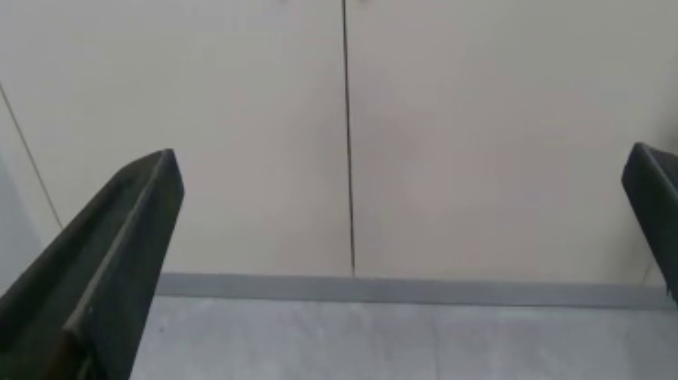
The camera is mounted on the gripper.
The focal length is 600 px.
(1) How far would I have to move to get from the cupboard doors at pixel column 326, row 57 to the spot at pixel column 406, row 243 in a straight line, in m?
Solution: 0.298m
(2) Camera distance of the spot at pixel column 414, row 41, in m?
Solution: 0.626m
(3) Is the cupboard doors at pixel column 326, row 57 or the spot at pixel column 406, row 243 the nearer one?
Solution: the cupboard doors at pixel column 326, row 57
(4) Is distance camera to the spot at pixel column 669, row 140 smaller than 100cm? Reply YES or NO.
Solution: YES
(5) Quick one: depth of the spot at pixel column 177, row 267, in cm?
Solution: 87.8cm
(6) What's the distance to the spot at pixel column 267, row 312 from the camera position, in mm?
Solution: 958mm
